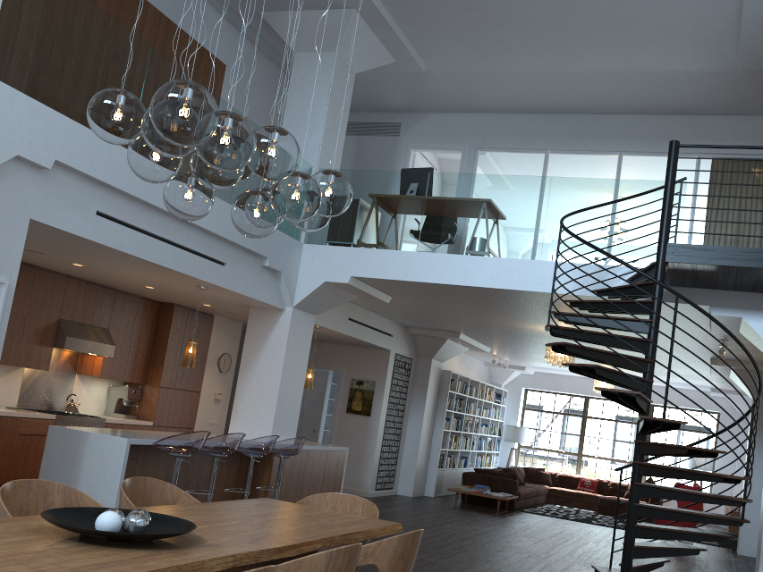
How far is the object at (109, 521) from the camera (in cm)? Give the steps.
Edge pixels: (95, 521), (122, 521)
Physical span ~ 11.0 cm
Span in pixels = 122 - 95 = 27 px
Focal length ~ 790 px
Depth = focal length * physical span / span in pixels = 790 * 11.0 / 27 = 321.9 cm
